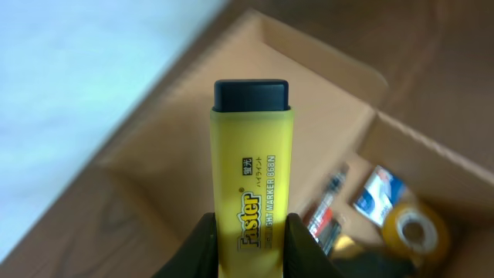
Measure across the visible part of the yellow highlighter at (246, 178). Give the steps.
Actual size: about 2.4 cm
Edge pixels: (213, 178), (289, 178)
Apparent size = 289 - 213 = 76 px
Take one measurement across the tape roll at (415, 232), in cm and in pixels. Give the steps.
Actual size: about 5.4 cm
Edge pixels: (411, 257), (423, 204)
Apparent size = sqrt((423 - 411)^2 + (257 - 204)^2) = 54 px
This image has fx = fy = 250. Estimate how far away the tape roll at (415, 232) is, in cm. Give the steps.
Distance = focal length * actual size / apparent size = 250 * 5.4 / 54 = 25.0 cm
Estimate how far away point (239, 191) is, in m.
0.078
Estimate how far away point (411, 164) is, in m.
0.231
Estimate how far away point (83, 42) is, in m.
0.310
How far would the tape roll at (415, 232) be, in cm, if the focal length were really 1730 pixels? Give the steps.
Distance = focal length * actual size / apparent size = 1730 * 5.4 / 54 = 173.0 cm
